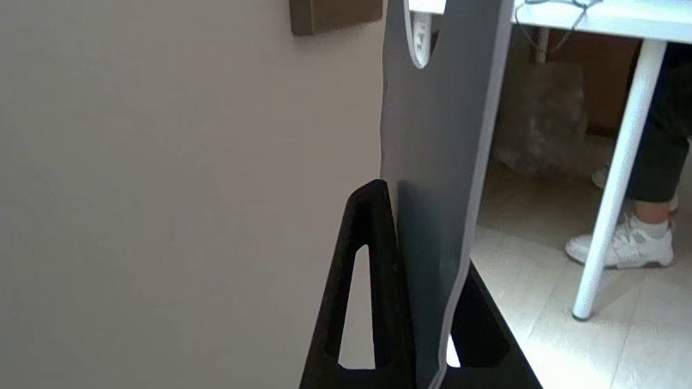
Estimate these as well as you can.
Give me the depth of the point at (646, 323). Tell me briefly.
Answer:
In camera coordinates, the point at (646, 323) has a depth of 1.362 m.
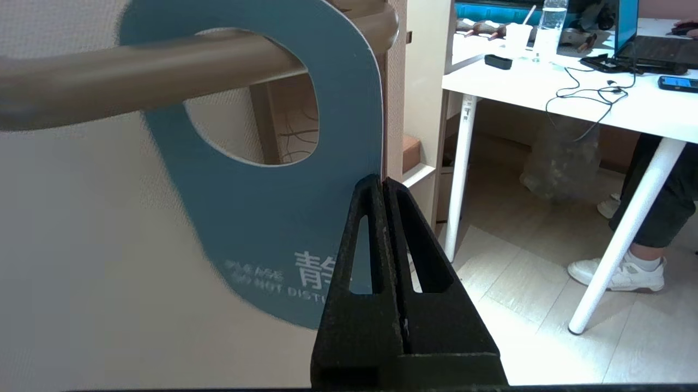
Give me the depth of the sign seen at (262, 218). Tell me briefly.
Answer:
In camera coordinates, the sign seen at (262, 218) has a depth of 0.169 m.
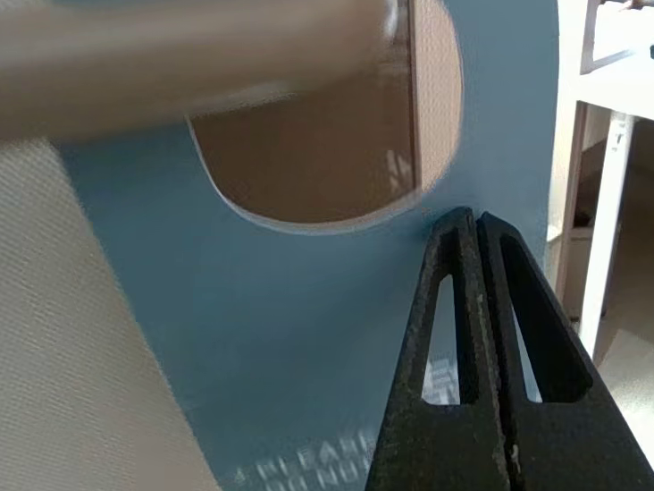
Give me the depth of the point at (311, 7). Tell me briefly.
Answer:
In camera coordinates, the point at (311, 7) has a depth of 0.091 m.
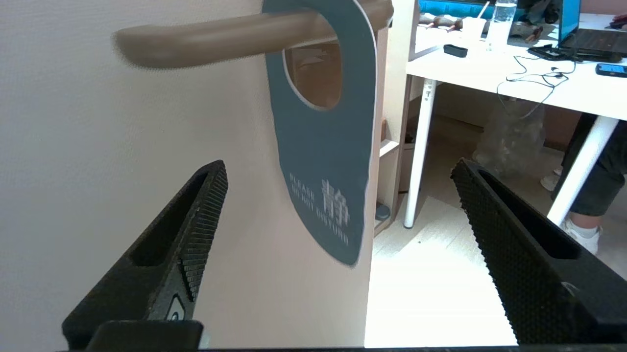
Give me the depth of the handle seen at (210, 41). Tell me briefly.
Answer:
In camera coordinates, the handle seen at (210, 41) has a depth of 0.130 m.
